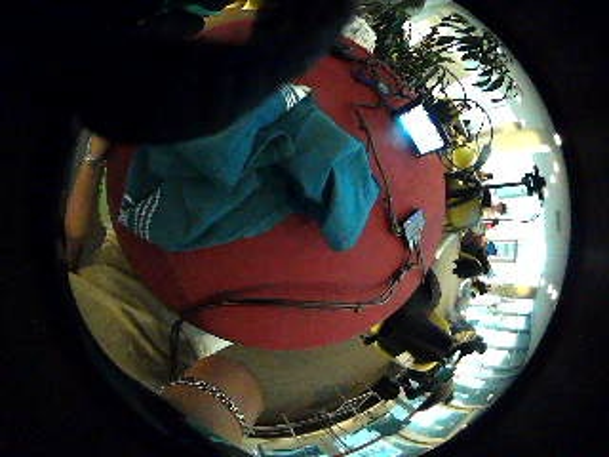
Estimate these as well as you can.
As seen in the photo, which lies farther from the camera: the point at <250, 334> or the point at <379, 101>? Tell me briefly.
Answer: The point at <379, 101> is further.
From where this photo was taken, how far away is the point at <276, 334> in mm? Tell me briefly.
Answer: Roughly 165 millimetres from the viewpoint.
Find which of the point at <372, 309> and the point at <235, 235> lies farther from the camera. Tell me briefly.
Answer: The point at <372, 309>, by depth.
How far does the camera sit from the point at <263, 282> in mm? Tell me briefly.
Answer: It's roughly 162 millimetres from the lens.
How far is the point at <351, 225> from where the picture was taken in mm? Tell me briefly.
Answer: About 150 millimetres from the camera.
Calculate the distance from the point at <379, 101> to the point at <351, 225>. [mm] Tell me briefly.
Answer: Looks like 336 millimetres.
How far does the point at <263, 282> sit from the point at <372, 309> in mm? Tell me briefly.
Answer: Approximately 206 millimetres.
